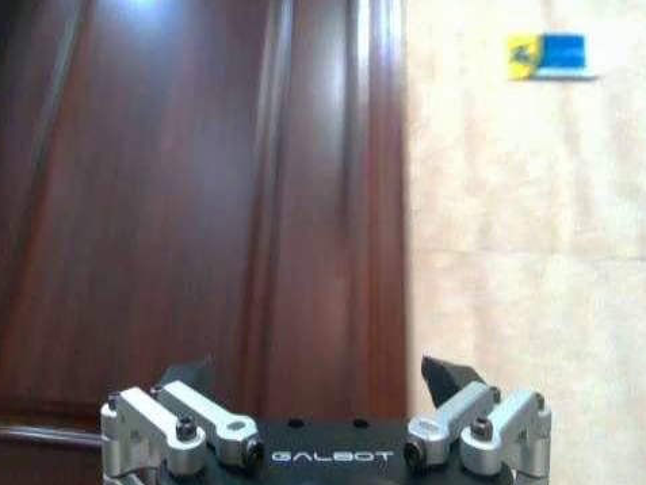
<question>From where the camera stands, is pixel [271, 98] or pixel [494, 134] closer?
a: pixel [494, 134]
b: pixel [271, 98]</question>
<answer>a: pixel [494, 134]</answer>
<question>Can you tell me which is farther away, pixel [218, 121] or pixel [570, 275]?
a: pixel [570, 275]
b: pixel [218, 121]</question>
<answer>b: pixel [218, 121]</answer>
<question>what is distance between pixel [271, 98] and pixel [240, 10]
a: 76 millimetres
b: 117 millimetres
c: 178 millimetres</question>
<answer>c: 178 millimetres</answer>
